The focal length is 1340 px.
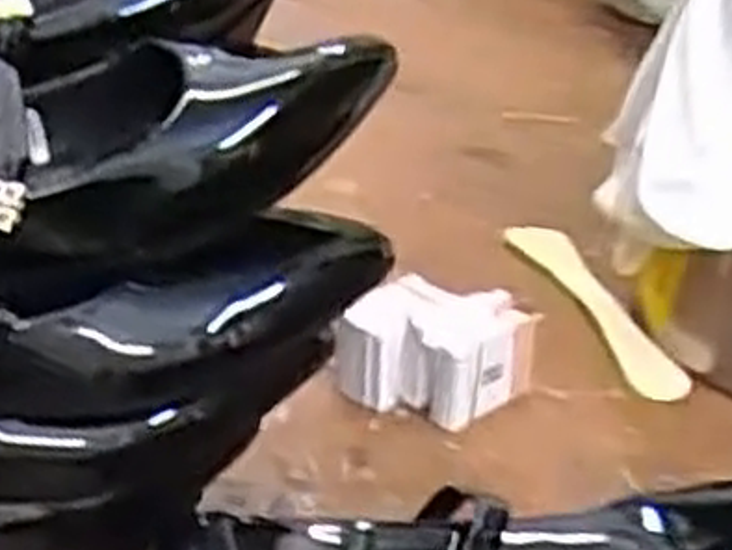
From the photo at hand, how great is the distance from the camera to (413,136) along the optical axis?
0.822 metres

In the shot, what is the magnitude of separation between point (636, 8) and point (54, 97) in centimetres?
62.5

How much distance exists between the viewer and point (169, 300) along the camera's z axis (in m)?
0.416

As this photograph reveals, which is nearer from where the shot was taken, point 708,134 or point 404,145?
point 708,134

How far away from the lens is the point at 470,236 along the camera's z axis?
0.737m

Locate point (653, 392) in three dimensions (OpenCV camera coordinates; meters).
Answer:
(0.131, 0.054, 0.627)

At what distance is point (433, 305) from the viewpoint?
602mm

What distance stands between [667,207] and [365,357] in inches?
5.52

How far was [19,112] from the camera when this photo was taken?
0.419 meters

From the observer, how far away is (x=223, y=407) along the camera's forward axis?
43.4 cm

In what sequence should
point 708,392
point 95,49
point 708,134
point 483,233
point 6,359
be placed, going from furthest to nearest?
point 483,233 → point 708,392 → point 708,134 → point 95,49 → point 6,359

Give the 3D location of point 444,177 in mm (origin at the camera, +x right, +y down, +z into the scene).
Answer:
(45, -56, 772)

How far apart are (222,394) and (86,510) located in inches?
2.39

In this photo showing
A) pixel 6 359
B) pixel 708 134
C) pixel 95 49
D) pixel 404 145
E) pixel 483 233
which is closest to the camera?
pixel 6 359

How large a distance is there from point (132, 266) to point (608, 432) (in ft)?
0.917

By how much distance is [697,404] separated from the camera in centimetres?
63.2

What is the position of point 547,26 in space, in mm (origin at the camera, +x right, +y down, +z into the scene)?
(136, -187, 1008)

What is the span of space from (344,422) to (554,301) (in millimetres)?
157

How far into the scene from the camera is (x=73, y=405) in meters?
0.415

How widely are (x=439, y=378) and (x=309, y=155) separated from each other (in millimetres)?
176

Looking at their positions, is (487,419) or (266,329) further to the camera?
(487,419)

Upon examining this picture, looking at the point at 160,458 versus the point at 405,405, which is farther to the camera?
the point at 405,405

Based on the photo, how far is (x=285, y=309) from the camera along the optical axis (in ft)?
1.412
